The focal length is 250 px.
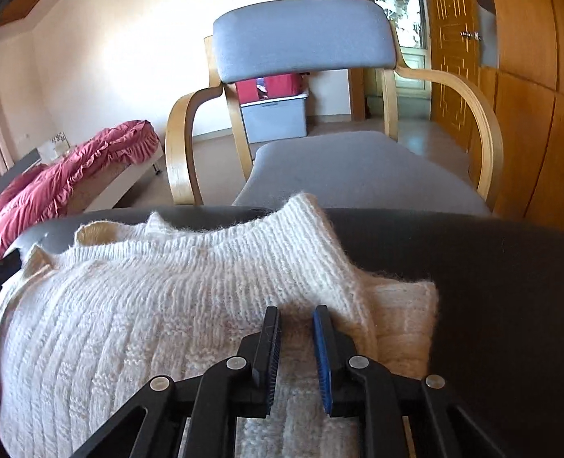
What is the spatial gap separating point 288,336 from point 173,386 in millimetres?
64

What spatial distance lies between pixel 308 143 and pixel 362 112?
6.162 ft

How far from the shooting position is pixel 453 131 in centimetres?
157.2

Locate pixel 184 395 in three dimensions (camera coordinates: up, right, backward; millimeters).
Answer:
(-51, -31, -61)

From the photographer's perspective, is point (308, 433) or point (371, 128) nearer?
point (308, 433)

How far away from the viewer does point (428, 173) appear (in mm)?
419

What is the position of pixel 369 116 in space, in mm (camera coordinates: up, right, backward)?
(1124, 845, -2212)

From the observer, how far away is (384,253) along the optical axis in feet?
0.587

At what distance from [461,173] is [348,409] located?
1.640 metres

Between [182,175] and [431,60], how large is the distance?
254.5 cm

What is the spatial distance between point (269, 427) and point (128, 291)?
0.134 metres

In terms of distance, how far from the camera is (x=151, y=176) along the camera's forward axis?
1950 millimetres

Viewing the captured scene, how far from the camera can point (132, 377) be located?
0.338 ft

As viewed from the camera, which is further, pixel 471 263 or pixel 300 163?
pixel 300 163

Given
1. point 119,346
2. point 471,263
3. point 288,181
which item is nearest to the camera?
point 119,346

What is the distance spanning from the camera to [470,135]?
1.280 meters

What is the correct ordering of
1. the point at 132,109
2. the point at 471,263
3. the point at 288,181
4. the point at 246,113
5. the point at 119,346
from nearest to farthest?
the point at 119,346 → the point at 471,263 → the point at 288,181 → the point at 246,113 → the point at 132,109

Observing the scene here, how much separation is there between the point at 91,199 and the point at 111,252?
137.0 centimetres

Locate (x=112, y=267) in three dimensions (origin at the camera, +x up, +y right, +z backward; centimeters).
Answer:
(-3.0, -14.8, -18.0)

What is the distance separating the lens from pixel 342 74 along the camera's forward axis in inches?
74.35

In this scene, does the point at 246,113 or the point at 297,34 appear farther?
the point at 246,113

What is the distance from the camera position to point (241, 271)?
0.514 feet

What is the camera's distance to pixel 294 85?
65.49 inches
